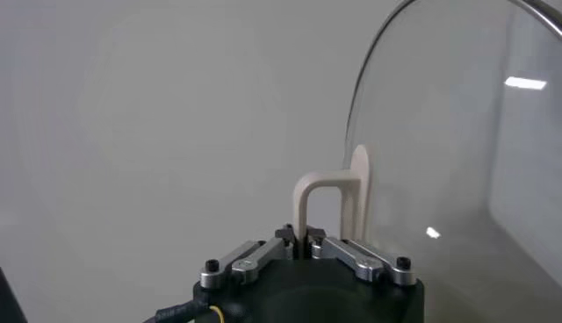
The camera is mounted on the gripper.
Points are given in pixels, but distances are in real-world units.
(1) From pixel column 309, row 34, how far is pixel column 23, row 80?
Solution: Looks like 69.7 centimeters.
(2) From pixel column 206, row 190, how far is pixel column 151, row 220?
Solution: Looks like 19.3 centimeters.
(3) From pixel column 112, row 166, how far is pixel column 150, row 298?
Solution: Looks like 41.1 centimeters.
